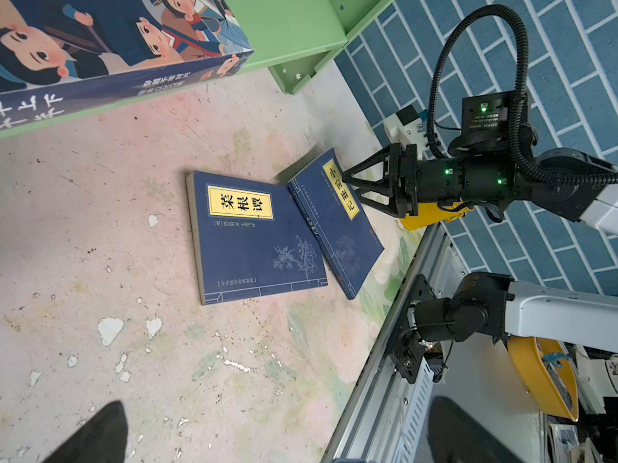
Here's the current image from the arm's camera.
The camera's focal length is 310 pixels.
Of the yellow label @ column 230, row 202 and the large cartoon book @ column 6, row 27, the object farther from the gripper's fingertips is the yellow label.
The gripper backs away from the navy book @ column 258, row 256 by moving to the right.
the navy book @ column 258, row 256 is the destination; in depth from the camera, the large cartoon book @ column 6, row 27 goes farther
